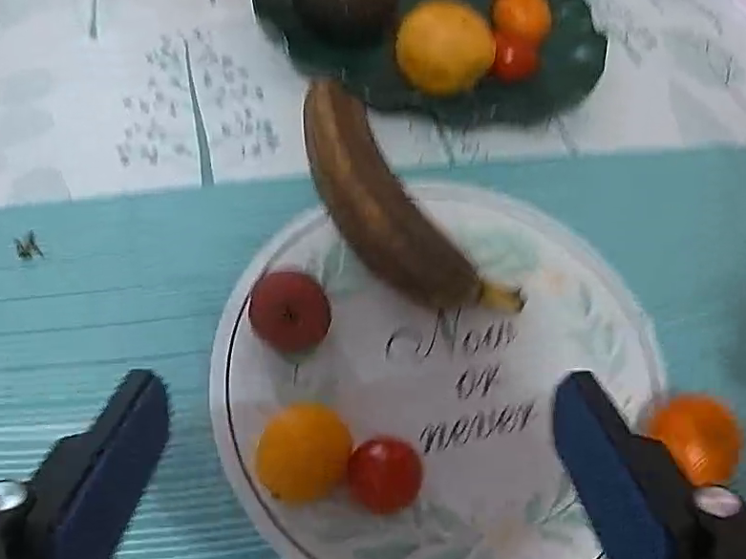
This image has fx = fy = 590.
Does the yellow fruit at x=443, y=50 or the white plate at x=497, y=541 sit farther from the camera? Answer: the yellow fruit
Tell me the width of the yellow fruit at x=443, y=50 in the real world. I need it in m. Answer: approx. 0.052m
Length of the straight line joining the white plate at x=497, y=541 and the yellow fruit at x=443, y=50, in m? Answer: approx. 0.234m
